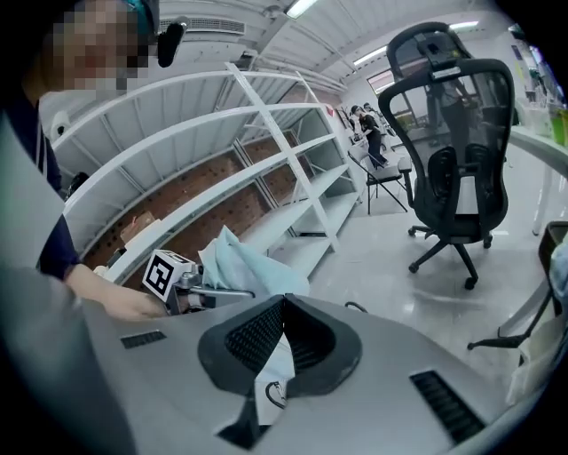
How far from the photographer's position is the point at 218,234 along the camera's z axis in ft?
4.00

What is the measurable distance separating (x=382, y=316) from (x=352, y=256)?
1.871 feet

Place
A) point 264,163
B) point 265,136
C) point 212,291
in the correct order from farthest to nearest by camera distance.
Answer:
point 265,136 → point 264,163 → point 212,291

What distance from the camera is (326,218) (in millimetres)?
1165

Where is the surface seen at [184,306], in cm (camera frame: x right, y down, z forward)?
(-16.3, 12.6, 16.8)

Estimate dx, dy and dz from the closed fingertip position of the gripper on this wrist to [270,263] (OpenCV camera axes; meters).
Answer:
(-0.018, 0.005, 0.111)

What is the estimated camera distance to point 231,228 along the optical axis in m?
1.29

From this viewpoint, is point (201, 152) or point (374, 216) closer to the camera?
point (201, 152)

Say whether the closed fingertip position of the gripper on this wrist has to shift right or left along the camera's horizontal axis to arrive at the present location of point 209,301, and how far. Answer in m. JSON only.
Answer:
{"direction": "left", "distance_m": 0.108}

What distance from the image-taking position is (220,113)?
0.62 metres

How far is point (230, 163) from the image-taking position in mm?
1292

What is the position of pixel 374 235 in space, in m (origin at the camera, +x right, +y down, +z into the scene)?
(0.833, 0.072, 1.123)

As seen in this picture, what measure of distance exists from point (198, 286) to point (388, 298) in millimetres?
941

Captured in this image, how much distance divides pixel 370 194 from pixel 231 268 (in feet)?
7.18

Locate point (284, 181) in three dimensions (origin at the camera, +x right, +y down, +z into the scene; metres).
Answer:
(-0.009, -0.618, 1.729)

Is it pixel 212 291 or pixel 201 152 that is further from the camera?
pixel 201 152

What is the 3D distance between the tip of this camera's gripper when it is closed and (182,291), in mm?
177

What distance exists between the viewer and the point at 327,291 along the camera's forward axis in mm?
936

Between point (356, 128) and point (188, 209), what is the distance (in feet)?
13.34

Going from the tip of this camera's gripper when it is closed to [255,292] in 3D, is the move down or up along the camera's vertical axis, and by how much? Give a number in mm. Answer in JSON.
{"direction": "down", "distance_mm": 53}

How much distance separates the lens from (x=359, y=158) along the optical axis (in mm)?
1272

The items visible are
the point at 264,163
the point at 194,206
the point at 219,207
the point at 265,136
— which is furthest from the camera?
the point at 265,136

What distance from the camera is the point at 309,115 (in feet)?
4.87

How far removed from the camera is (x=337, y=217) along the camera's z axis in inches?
55.84

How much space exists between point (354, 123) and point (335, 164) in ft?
7.43

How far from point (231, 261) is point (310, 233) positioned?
1.39m

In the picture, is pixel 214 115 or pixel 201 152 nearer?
pixel 214 115
